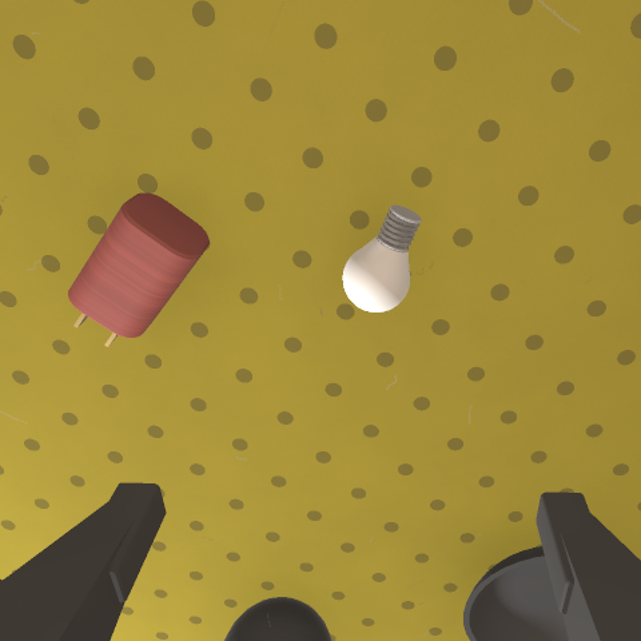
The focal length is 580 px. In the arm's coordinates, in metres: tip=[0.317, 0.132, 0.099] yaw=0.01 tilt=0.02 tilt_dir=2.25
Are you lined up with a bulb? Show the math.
Bulb: at (382, 263)
Going straight down, the gripper lands at: (372, 307)
Offset right in the picture: about 0.005 m
Offset up in the picture: about 0.027 m
Picture right, in the arm's axes = (cos(yaw), sin(yaw)) = (cos(0.01), sin(0.01)) = (1.000, 0.010)
Picture up, in the arm's axes = (-sin(yaw), cos(yaw)) = (-0.010, 1.000)
Move = offset right * picture right + offset up * picture up = 0.005 * (1.000, 0.010) + 0.027 * (-0.010, 1.000) = (0.005, 0.027) m
Goal = tip + move = (0.317, 0.132) + (0.005, 0.027) = (0.322, 0.159) m
Distance to move = sqrt(0.005^2 + 0.027^2) = 0.027 m
Lined up (within 0.02 m)? 0.027 >= 0.02, so no
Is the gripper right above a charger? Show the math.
Charger: at (138, 266)
Going straight down, the gripper lands at: (372, 307)
Offset right in the picture: about -0.076 m
Offset up in the picture: about 0.028 m
Picture right, in the arm's axes = (cos(yaw), sin(yaw)) = (cos(0.01), sin(0.01)) = (1.000, 0.010)
Picture up, in the arm's axes = (-sin(yaw), cos(yaw)) = (-0.010, 1.000)
Move = offset right * picture right + offset up * picture up = -0.076 * (1.000, 0.010) + 0.028 * (-0.010, 1.000) = (-0.076, 0.027) m
Goal = tip + move = (0.317, 0.132) + (-0.076, 0.027) = (0.241, 0.159) m
Distance to move = sqrt((-0.076)^2 + 0.027^2) = 0.081 m
Lined up (within 0.02 m)? 0.081 >= 0.02, so no
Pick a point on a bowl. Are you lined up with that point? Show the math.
Bowl: at (516, 602)
Going straight down, the gripper lands at: (372, 307)
Offset right in the picture: about 0.075 m
Offset up in the picture: about -0.170 m
Picture right, in the arm's axes = (cos(yaw), sin(yaw)) = (cos(0.01), sin(0.01)) = (1.000, 0.010)
Picture up, in the arm's axes = (-sin(yaw), cos(yaw)) = (-0.010, 1.000)
Move = offset right * picture right + offset up * picture up = 0.075 * (1.000, 0.010) + (-0.170) * (-0.010, 1.000) = (0.077, -0.169) m
Goal = tip + move = (0.317, 0.132) + (0.077, -0.169) = (0.394, -0.037) m
Distance to move = sqrt(0.077^2 + (-0.169)^2) = 0.186 m
Lined up (within 0.02 m)? 0.186 >= 0.02, so no
